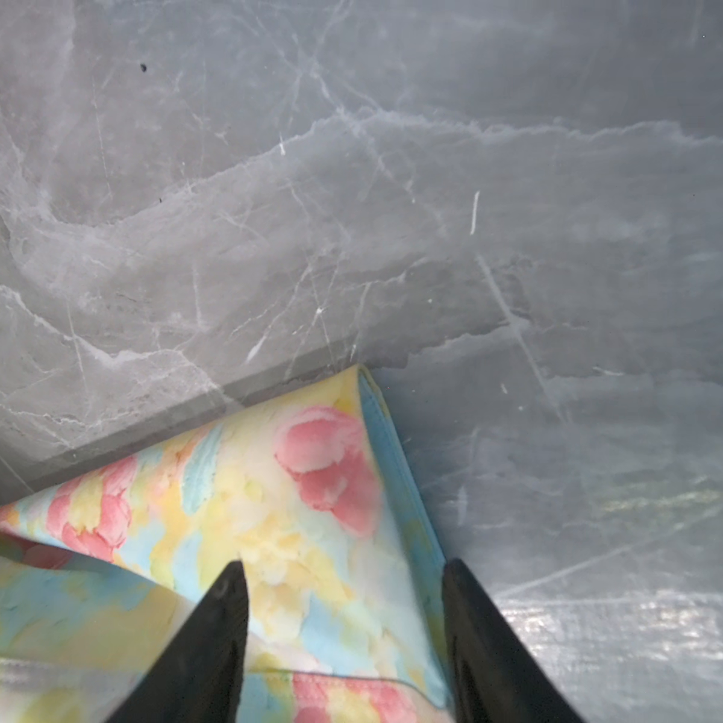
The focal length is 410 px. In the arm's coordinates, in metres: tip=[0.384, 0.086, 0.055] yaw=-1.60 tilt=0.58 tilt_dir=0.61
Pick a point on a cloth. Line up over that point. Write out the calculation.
Cloth: pixel (15, 616)
Where the gripper would land: (360, 550)
Error right in the picture ≈ -0.127 m
Error up in the picture ≈ -0.039 m
Picture right, in the arm's axes = (cos(yaw), sin(yaw)) = (cos(-1.60), sin(-1.60)) = (-0.029, -1.000)
Picture up, in the arm's axes = (-sin(yaw), cos(yaw)) = (1.000, -0.029)
Move = error right × picture right + error up × picture up = -0.127 × (-0.029, -1.000) + (-0.039) × (1.000, -0.029) = (-0.035, 0.128) m
New position = tip + move = (0.384, 0.086) + (-0.035, 0.128) = (0.349, 0.214) m
Length of the move = √((-0.035)² + 0.128²) = 0.133 m
Already lined up (within 0.02 m)? 0.133 ≥ 0.02, so no
